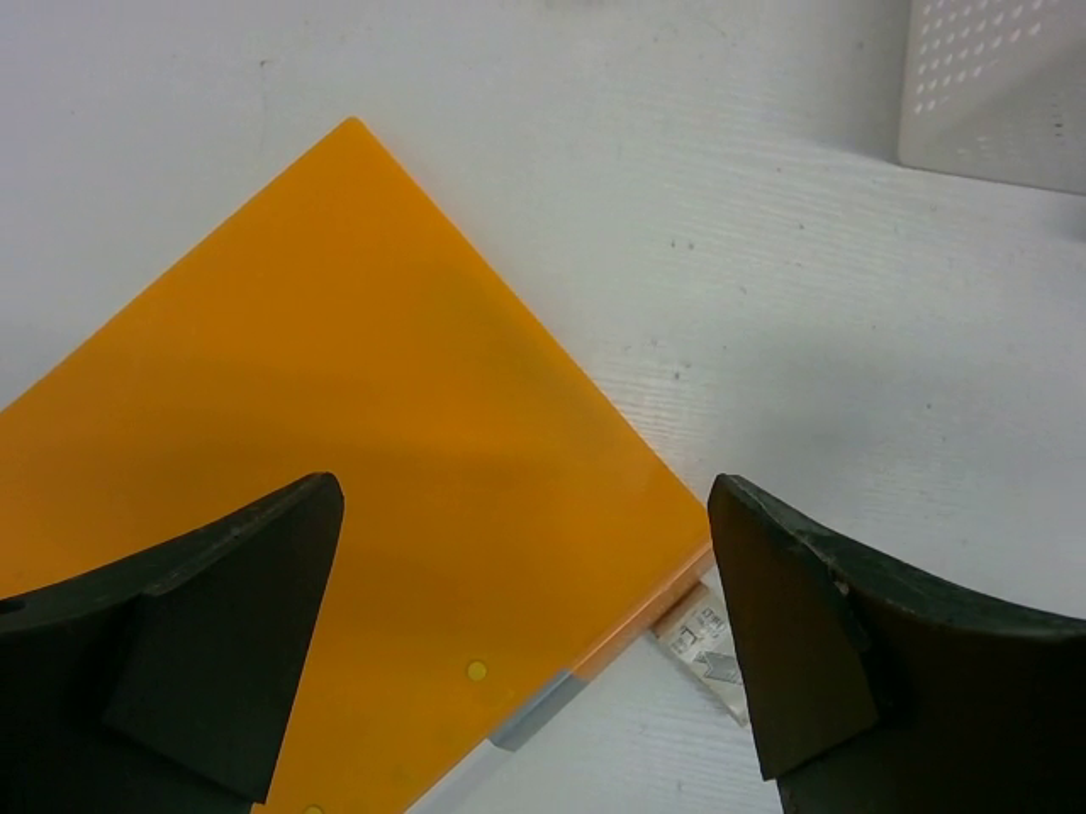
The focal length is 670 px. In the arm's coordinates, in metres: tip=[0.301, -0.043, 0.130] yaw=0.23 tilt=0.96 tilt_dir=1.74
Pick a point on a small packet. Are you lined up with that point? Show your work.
Small packet: pixel (691, 631)
Where the gripper would land if lowered vertically: (511, 477)
Error right in the picture ≈ 0.073 m
Error up in the picture ≈ -0.064 m
Picture right, in the arm's axes = (cos(yaw), sin(yaw)) = (cos(0.23), sin(0.23)) = (0.974, 0.228)
Picture up, in the arm's axes = (-sin(yaw), cos(yaw)) = (-0.228, 0.974)
Move = error right × picture right + error up × picture up = 0.073 × (0.974, 0.228) + (-0.064) × (-0.228, 0.974) = (0.086, -0.046) m
Target = tip + move = (0.301, -0.043) + (0.086, -0.046) = (0.387, -0.089) m
Length of the move = √(0.086² + (-0.046)²) = 0.098 m
Lined up (within 0.02 m)? 0.098 ≥ 0.02, so no
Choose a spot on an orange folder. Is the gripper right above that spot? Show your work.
Orange folder: pixel (333, 334)
Where the gripper would land if lowered vertically: (511, 477)
Error right in the picture ≈ -0.073 m
Error up in the picture ≈ 0.058 m
Picture right, in the arm's axes = (cos(yaw), sin(yaw)) = (cos(0.23), sin(0.23)) = (0.974, 0.228)
Picture up, in the arm's axes = (-sin(yaw), cos(yaw)) = (-0.228, 0.974)
Move = error right × picture right + error up × picture up = -0.073 × (0.974, 0.228) + 0.058 × (-0.228, 0.974) = (-0.084, 0.040) m
Target = tip + move = (0.301, -0.043) + (-0.084, 0.040) = (0.217, -0.003) m
Length of the move = √((-0.084)² + 0.040²) = 0.093 m
Lined up (within 0.02 m)? 0.093 ≥ 0.02, so no
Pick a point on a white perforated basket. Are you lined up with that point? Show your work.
White perforated basket: pixel (993, 100)
Where the gripper would land if lowered vertically: (511, 477)
Error right in the picture ≈ 0.179 m
Error up in the picture ≈ 0.139 m
Picture right, in the arm's axes = (cos(yaw), sin(yaw)) = (cos(0.23), sin(0.23)) = (0.974, 0.228)
Picture up, in the arm's axes = (-sin(yaw), cos(yaw)) = (-0.228, 0.974)
Move = error right × picture right + error up × picture up = 0.179 × (0.974, 0.228) + 0.139 × (-0.228, 0.974) = (0.143, 0.176) m
Target = tip + move = (0.301, -0.043) + (0.143, 0.176) = (0.444, 0.133) m
Length of the move = √(0.143² + 0.176²) = 0.227 m
Lined up (within 0.02 m)? 0.227 ≥ 0.02, so no
